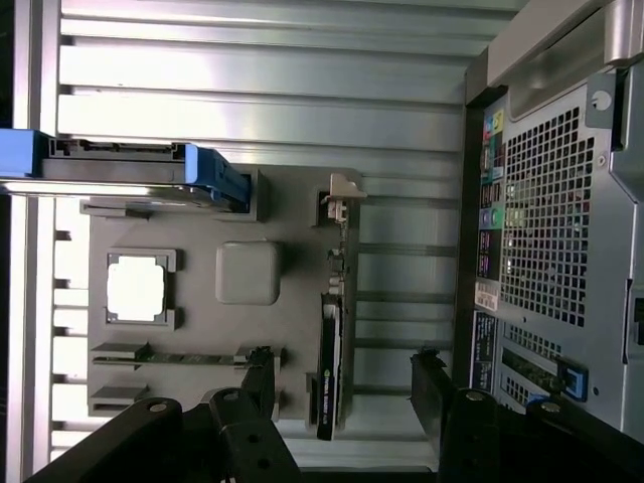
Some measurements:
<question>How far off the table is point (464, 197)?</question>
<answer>0.015 m</answer>
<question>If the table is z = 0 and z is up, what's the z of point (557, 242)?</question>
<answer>0.116 m</answer>
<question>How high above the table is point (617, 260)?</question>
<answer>0.159 m</answer>
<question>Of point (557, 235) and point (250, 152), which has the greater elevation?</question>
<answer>point (557, 235)</answer>
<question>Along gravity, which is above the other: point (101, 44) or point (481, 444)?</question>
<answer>point (481, 444)</answer>
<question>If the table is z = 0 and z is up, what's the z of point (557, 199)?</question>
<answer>0.111 m</answer>
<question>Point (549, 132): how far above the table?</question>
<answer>0.104 m</answer>
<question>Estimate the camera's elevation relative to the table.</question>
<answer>0.329 m</answer>
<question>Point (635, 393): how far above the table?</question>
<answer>0.167 m</answer>
